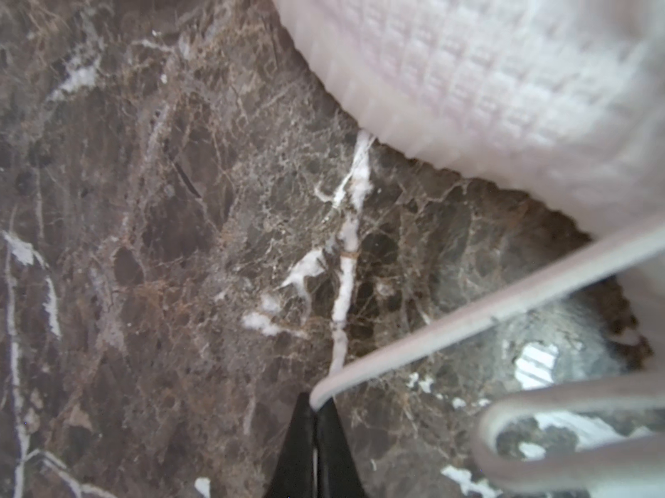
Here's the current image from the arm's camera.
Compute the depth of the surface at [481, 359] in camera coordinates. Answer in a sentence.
Along the camera's viewing axis, the surface at [481, 359] is 10.2 cm out.
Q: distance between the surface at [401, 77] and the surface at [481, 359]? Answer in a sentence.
The vector from the surface at [401, 77] to the surface at [481, 359] has a length of 8.9 cm.
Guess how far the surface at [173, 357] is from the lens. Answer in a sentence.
Looking through the camera, the surface at [173, 357] is about 12.3 cm away.
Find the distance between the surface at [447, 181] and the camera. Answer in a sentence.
The camera is separated from the surface at [447, 181] by 9.7 cm.
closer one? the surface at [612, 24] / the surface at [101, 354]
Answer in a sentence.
Between the surface at [612, 24] and the surface at [101, 354], the one that comes first in depth is the surface at [612, 24].
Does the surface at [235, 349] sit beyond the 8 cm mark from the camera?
Yes
